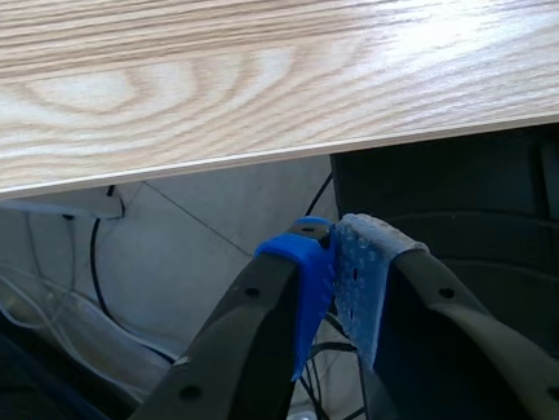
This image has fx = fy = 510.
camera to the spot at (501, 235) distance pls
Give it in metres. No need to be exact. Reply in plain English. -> The estimated depth of the spot at (501, 235) from the camera is 0.39 metres.
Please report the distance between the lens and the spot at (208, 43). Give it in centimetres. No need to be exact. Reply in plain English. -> The estimated depth of the spot at (208, 43) from the camera is 17 centimetres.
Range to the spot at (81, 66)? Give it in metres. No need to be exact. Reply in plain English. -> The distance between the lens and the spot at (81, 66) is 0.17 metres.
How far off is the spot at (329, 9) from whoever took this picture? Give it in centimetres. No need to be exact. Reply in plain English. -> The camera is separated from the spot at (329, 9) by 17 centimetres.
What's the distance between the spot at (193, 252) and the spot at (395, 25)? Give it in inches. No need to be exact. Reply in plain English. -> The distance separating the spot at (193, 252) and the spot at (395, 25) is roughly 31 inches.
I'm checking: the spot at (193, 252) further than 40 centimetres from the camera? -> Yes
